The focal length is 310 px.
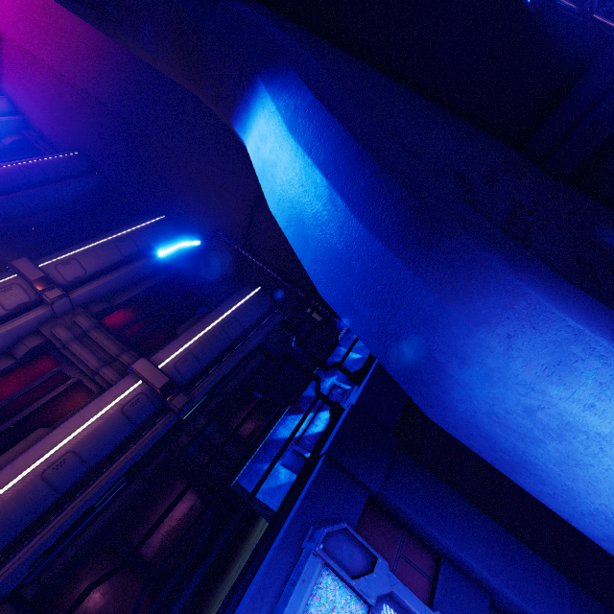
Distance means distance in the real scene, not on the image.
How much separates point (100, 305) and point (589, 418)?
11321mm

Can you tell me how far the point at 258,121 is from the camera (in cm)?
403

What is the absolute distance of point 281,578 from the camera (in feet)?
7.23

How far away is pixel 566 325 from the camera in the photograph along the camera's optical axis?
1.95 m

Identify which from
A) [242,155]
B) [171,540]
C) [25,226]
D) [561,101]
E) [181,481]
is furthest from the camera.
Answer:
[25,226]

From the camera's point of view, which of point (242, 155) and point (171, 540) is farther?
point (242, 155)

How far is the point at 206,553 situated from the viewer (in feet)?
20.0

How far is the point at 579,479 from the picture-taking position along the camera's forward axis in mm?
2164

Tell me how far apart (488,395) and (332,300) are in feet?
4.96

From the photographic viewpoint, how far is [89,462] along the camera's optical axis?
6.56m

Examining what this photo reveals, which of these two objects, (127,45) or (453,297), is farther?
(127,45)

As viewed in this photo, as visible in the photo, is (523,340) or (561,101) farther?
(561,101)

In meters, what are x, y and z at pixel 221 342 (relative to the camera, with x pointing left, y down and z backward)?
(2.60, 1.06, -9.28)

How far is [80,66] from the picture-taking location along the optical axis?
34.1 ft

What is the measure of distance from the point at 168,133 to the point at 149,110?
1059 mm

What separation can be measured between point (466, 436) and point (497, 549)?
128 centimetres

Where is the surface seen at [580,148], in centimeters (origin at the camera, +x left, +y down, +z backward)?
(-505, -293, -566)

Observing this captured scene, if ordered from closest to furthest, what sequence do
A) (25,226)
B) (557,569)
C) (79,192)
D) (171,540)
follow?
(557,569) < (171,540) < (25,226) < (79,192)

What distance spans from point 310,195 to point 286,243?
6.42m

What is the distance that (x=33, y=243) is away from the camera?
10508 mm

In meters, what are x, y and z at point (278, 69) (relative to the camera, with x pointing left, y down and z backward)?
(0.34, -2.89, -3.74)

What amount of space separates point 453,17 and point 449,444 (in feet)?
25.9

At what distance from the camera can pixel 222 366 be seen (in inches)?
355
